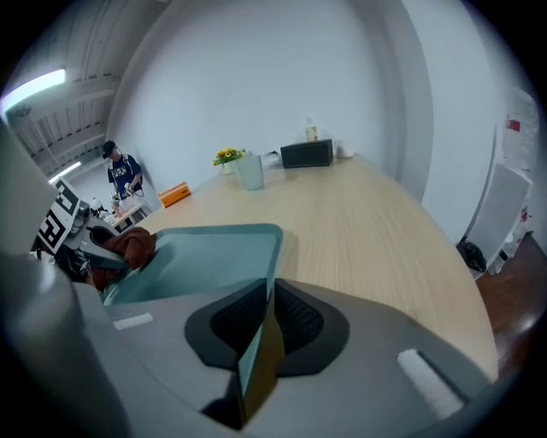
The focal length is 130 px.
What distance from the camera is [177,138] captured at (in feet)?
3.288

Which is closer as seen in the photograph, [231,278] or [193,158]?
[231,278]

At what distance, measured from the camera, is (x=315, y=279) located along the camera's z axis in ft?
0.409

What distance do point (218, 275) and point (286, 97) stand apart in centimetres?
91.8

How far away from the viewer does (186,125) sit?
0.894 meters

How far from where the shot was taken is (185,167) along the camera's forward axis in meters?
1.179

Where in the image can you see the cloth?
[128, 249]

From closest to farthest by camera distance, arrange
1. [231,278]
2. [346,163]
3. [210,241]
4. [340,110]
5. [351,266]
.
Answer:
[351,266]
[231,278]
[210,241]
[346,163]
[340,110]

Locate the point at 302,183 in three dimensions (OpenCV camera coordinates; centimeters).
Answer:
(8.3, -9.8, 36.8)

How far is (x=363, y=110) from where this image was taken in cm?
50.9

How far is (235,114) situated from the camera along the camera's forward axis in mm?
748

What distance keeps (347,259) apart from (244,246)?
0.471 ft

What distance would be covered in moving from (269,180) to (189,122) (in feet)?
3.591

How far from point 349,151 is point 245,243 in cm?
64.6

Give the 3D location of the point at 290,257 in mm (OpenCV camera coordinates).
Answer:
(20, 52, 157)

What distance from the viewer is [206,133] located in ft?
2.938

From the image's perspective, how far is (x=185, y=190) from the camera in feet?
1.909

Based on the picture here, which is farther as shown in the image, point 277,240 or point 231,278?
point 277,240
